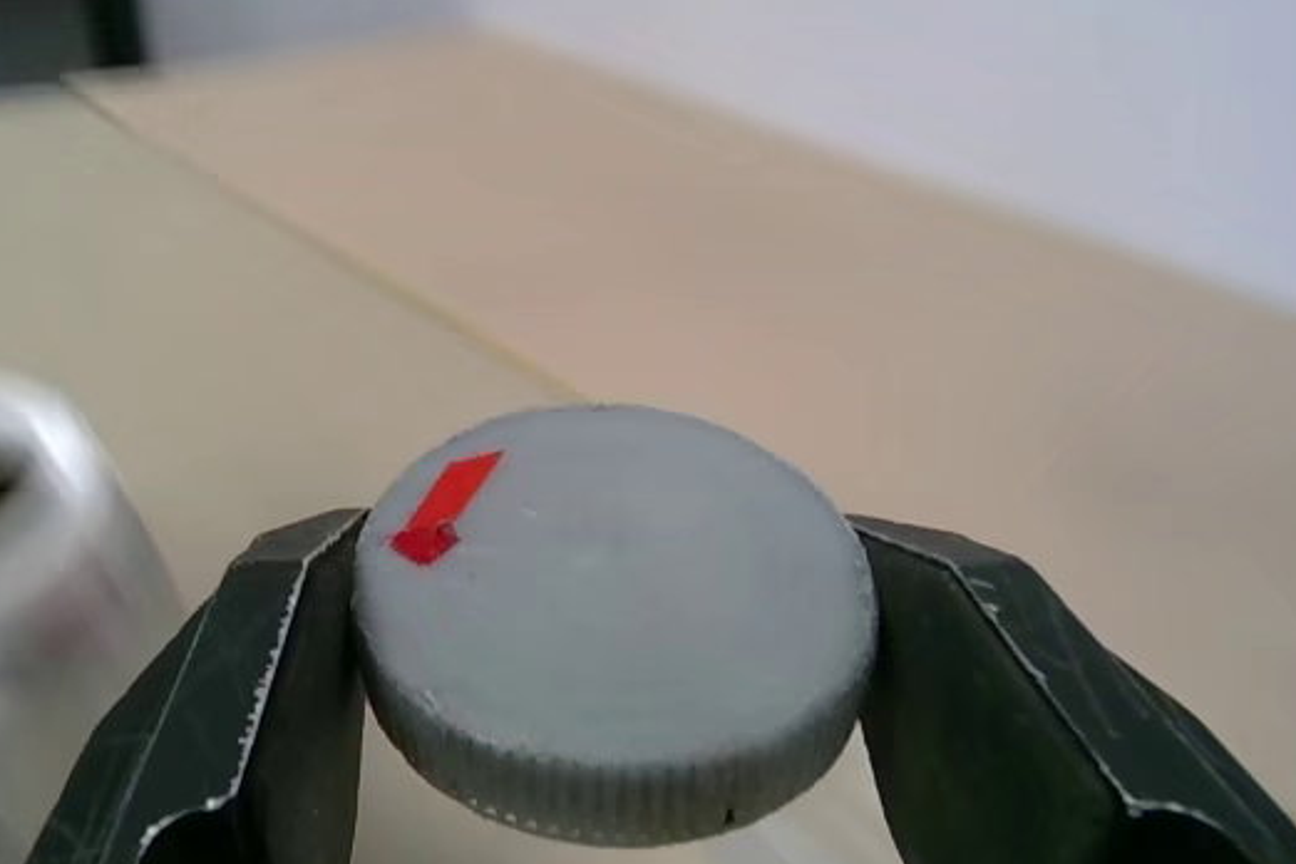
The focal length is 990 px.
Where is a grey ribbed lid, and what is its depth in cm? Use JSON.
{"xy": [616, 612], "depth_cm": 8.4}
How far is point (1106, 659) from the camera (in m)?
0.07
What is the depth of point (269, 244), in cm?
50.7
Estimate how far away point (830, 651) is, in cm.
8.1
